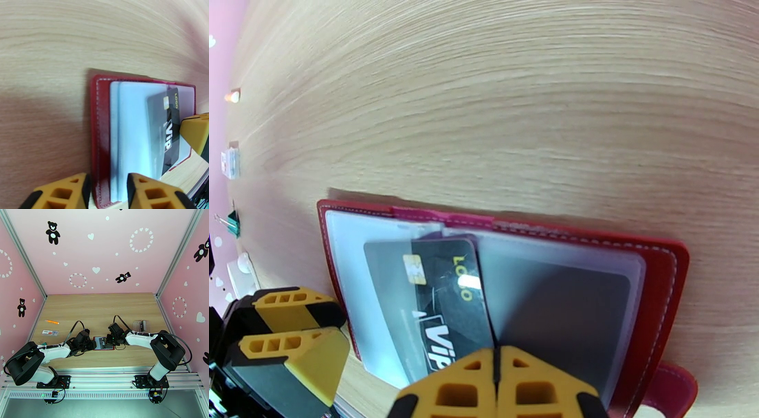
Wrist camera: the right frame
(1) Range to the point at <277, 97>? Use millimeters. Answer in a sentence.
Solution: The range from the camera to the point at <277, 97> is 158 mm.
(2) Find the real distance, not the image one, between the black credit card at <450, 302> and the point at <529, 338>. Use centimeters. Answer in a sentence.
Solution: A straight line from the black credit card at <450, 302> to the point at <529, 338> would be 3 cm long.
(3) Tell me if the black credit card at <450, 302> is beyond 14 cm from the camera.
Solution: No.
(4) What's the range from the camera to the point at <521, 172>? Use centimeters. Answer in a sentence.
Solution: The z-distance from the camera to the point at <521, 172> is 8 cm.
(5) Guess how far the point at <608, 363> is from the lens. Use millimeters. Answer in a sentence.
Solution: Relative to the camera, the point at <608, 363> sits at a depth of 76 mm.
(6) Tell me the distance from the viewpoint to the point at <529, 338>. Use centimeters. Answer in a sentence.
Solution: Seen from the camera, the point at <529, 338> lies at a depth of 9 cm.
